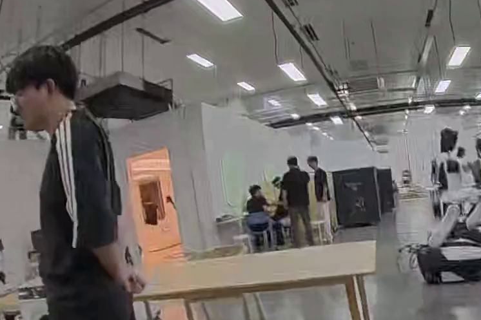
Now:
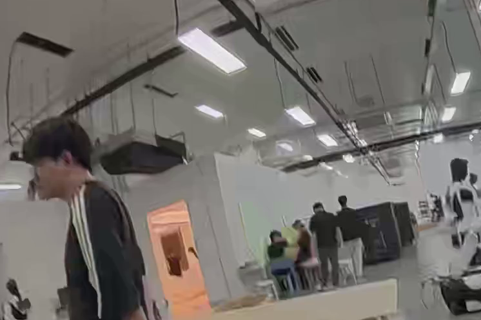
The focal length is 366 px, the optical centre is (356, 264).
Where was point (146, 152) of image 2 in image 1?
[132, 96]
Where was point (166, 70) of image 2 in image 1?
[160, 14]
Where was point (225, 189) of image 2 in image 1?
[208, 139]
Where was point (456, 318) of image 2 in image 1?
[429, 287]
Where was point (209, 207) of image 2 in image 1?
[191, 156]
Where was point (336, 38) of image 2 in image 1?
out of view
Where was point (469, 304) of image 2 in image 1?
[444, 275]
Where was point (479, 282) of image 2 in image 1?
[456, 254]
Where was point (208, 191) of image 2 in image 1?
[191, 141]
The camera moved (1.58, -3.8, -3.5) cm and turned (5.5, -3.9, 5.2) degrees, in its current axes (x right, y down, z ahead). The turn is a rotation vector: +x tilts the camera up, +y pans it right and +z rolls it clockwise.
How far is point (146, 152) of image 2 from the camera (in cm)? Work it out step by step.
In image 1: (132, 96)
Lens distortion: too large to triangulate
Depth by eye ≈ 564.8 cm
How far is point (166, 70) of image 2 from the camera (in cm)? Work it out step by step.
In image 1: (160, 14)
Lens distortion: too large to triangulate
Depth by eye ≈ 615.2 cm
